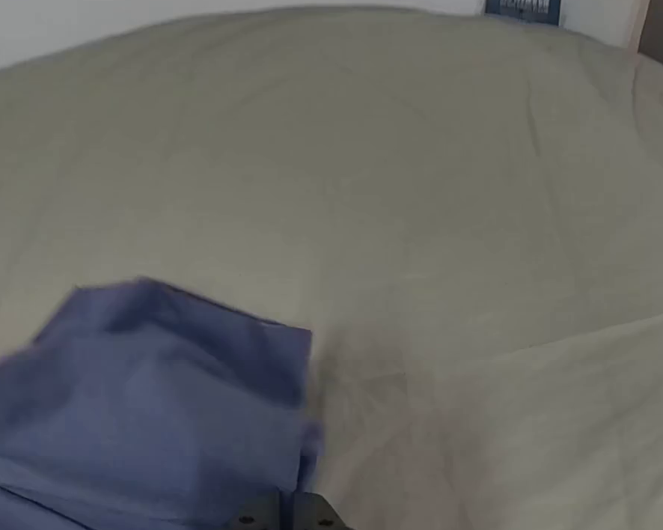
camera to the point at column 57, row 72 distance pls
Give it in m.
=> Approximately 0.580 m.
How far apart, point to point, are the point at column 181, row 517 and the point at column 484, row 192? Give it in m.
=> Approximately 0.302 m.
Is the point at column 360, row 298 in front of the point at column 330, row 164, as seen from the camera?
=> Yes.
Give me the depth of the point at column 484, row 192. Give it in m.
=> Approximately 0.323 m.
